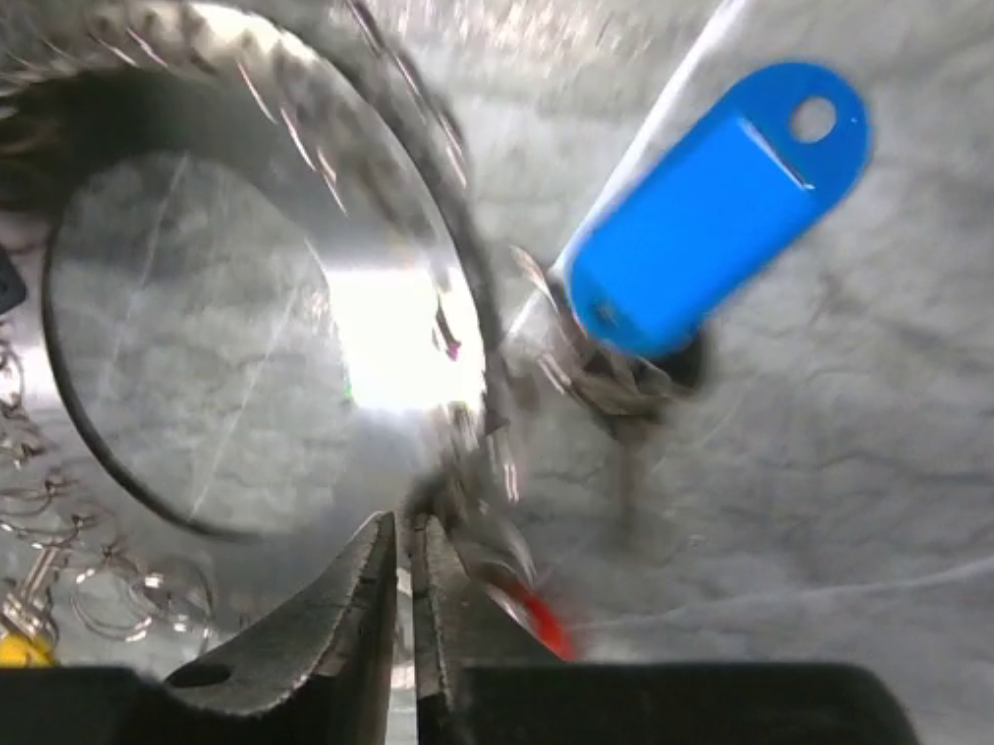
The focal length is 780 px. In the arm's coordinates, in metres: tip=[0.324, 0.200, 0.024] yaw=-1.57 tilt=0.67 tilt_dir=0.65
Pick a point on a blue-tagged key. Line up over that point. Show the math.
Blue-tagged key: at (749, 179)
Spot straight below the gripper: (426, 509)
Offset right in the picture ≈ 0.053 m
Offset up in the picture ≈ 0.065 m
Picture right, in the arm's axes = (cos(yaw), sin(yaw)) = (cos(-1.57), sin(-1.57)) = (0.001, -1.000)
Picture up, in the arm's axes = (-sin(yaw), cos(yaw)) = (1.000, 0.001)
Move = offset right × picture right + offset up × picture up = 0.053 × (0.001, -1.000) + 0.065 × (1.000, 0.001) = (0.065, -0.053) m
Target = tip + move = (0.324, 0.200) + (0.065, -0.053) = (0.389, 0.147) m
Length of the move = √(0.065² + (-0.053)²) = 0.084 m
Lined up already (within 0.02 m)? 0.084 ≥ 0.02, so no
